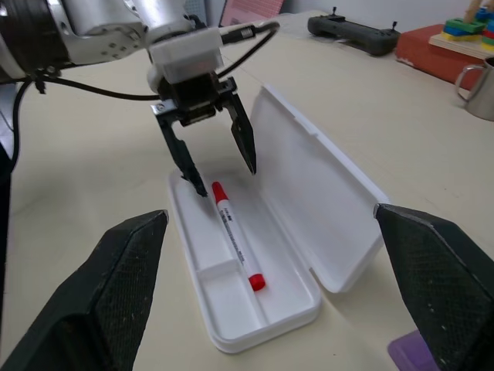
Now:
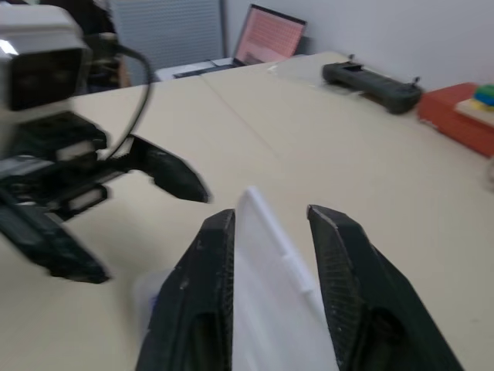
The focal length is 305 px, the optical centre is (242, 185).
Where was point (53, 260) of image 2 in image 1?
moved
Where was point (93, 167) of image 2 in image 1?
moved
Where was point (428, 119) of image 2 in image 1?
[404, 58]
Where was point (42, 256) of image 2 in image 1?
moved
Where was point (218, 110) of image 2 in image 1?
hidden
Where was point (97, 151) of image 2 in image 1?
moved
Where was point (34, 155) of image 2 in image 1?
moved
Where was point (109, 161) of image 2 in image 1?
moved
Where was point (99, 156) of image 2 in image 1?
moved
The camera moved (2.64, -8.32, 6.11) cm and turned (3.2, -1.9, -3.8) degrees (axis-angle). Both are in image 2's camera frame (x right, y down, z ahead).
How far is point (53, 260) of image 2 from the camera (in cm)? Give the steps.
Match in image 1: it moved, so can't triangulate
Depth ≈ 14.1 cm
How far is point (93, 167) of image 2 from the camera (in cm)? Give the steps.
Match in image 1: it moved, so can't triangulate
Depth ≈ 20.9 cm
